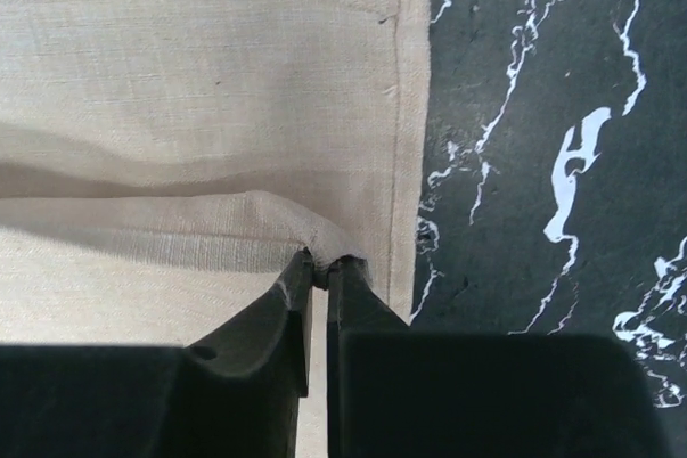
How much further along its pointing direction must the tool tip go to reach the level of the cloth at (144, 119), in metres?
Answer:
0.043
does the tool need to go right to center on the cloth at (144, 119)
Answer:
no
